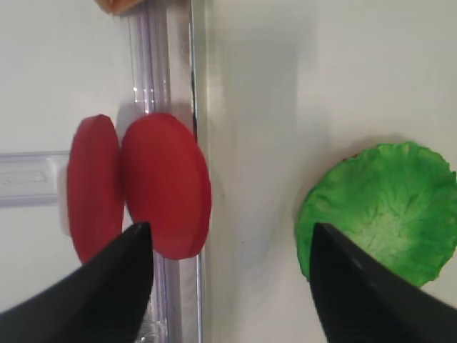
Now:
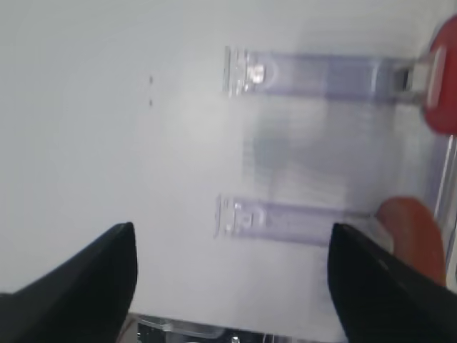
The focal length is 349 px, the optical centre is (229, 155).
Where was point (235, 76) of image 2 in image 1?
out of view
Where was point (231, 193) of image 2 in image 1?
out of view
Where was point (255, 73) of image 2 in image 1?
out of view
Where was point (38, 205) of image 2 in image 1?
out of view
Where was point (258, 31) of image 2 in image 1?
out of view
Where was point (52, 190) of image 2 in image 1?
out of view
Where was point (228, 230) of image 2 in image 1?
out of view
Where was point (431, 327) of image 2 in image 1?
on the gripper
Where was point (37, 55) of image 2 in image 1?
out of view
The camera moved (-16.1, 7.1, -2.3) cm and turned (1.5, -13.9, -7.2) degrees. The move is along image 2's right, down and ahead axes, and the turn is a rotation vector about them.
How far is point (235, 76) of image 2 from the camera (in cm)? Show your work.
Same point in image 1: out of view, so can't triangulate
Depth by eye ≈ 28.3 cm
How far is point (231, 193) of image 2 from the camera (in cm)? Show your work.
Same point in image 1: out of view, so can't triangulate
Depth by eye ≈ 30.0 cm
